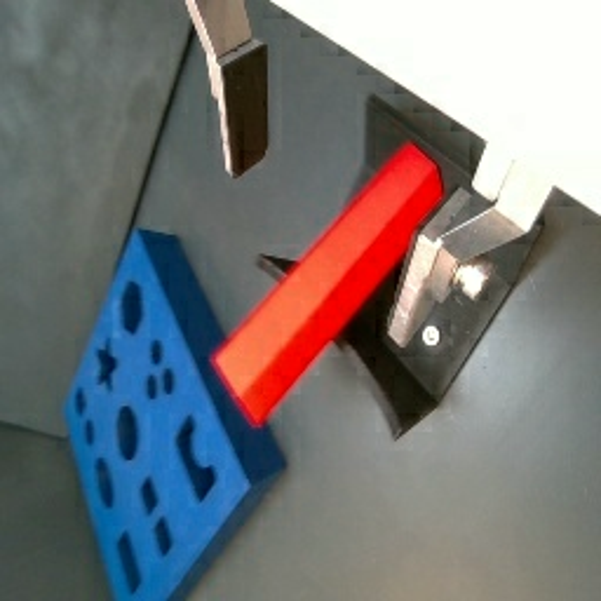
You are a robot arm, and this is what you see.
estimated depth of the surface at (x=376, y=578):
269 mm
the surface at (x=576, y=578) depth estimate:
202 mm
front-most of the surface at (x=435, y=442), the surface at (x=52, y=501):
The surface at (x=435, y=442)
